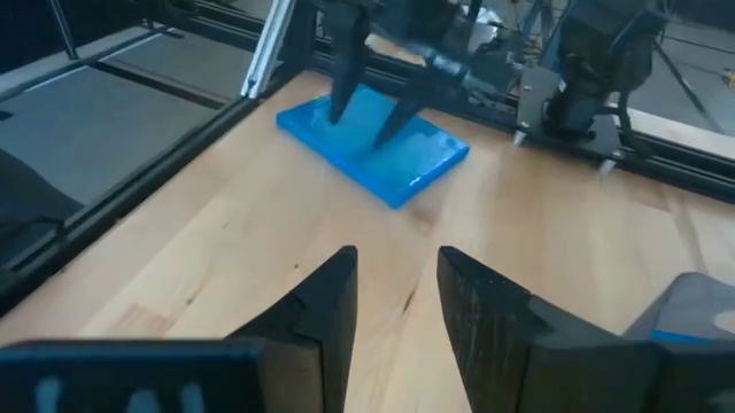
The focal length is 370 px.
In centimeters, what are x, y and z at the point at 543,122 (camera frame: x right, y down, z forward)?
(21.4, -10.2, 44.7)

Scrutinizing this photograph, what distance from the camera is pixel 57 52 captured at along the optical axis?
179.7 centimetres

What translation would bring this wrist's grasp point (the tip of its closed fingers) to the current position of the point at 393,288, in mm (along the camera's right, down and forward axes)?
(10, 43, 174)

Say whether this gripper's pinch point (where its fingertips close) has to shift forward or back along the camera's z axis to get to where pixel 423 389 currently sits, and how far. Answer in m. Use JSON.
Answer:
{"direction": "forward", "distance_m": 0.124}

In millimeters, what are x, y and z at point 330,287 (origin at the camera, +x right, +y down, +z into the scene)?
(-7, 16, 76)

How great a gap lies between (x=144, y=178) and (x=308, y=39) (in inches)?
11.14

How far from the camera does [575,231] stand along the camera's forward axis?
0.35 metres

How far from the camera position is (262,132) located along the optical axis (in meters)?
0.40

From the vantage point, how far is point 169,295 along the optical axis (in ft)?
0.83

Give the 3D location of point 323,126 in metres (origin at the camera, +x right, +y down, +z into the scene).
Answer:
(-0.046, -0.085, 0.397)

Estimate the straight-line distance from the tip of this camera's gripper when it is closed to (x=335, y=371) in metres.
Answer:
0.04

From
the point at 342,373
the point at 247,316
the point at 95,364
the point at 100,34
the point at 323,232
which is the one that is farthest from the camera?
the point at 100,34

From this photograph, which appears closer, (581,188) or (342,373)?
(342,373)

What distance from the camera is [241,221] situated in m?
0.31

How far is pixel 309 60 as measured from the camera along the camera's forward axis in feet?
1.66

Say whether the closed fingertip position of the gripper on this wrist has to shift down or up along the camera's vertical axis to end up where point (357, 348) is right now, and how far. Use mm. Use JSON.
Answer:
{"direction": "down", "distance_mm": 75}

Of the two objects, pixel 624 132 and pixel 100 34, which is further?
pixel 100 34

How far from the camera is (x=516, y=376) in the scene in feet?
0.21

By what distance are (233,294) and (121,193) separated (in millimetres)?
139

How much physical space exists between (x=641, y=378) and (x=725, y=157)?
58.2 cm

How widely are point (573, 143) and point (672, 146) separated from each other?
138mm

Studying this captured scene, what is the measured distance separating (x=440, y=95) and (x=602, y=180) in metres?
0.26

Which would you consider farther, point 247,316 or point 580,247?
point 580,247

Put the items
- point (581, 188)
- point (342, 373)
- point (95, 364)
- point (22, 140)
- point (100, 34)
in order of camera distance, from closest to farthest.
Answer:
point (95, 364) → point (342, 373) → point (581, 188) → point (22, 140) → point (100, 34)

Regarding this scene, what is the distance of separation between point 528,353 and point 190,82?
7.096 ft

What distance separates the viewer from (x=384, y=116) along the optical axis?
429 millimetres

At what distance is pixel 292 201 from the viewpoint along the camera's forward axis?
334 mm
